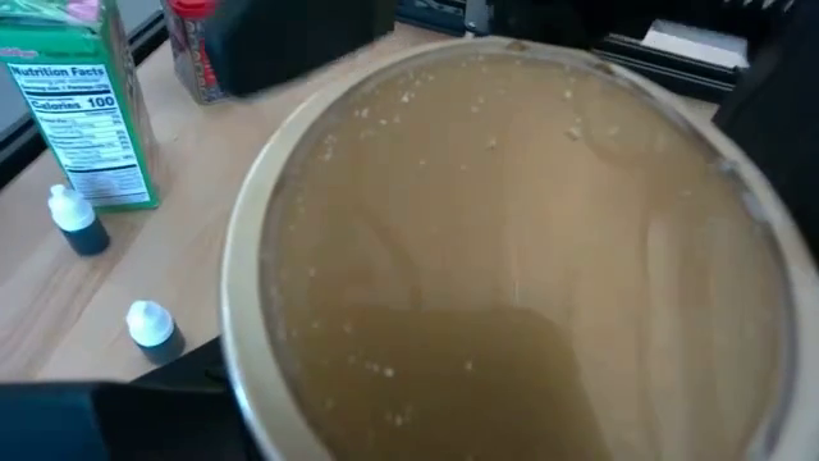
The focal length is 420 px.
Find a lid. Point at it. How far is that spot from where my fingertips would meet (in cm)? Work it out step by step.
Where the fingertips would meet: pixel (447, 299), depth ~ 10.9 cm
Lid: pixel (149, 319), depth ~ 19.0 cm
Ahead = object depth - fingertip depth = 19.0 - 10.9 = 8.1 cm
Right of the fingertips ~ -12.9 cm
Down from the fingertips ~ 2.3 cm
Straight-line distance = sqrt(ahead**2 + right**2 + down**2) = sqrt(8.1**2 + (-12.9)**2 + 2.3**2) = 15.4 cm
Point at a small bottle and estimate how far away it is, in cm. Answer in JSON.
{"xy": [74, 218], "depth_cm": 22.5}
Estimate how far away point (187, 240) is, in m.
0.266
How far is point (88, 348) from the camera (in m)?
0.215
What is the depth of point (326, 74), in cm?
41.1
